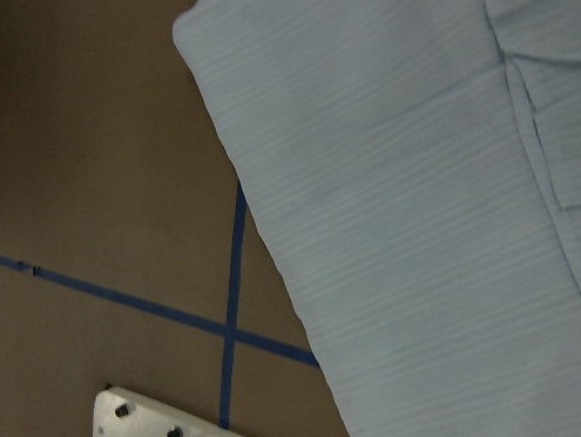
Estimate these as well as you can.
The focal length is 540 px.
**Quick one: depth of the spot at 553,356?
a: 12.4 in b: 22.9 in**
a

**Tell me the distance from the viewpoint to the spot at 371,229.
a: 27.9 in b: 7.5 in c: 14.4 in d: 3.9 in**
c

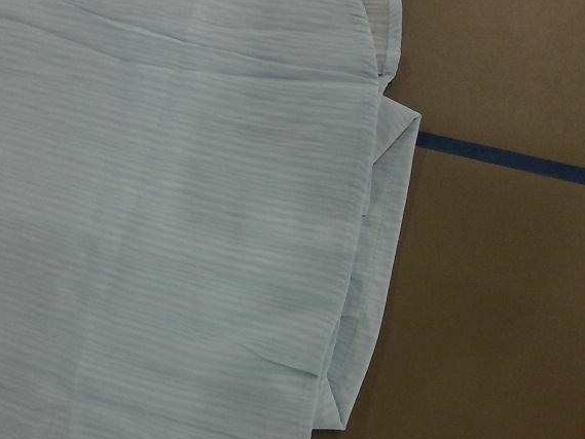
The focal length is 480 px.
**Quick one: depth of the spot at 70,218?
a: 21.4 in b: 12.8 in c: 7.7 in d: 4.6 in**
b

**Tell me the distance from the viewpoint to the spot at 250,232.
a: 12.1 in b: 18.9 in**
a

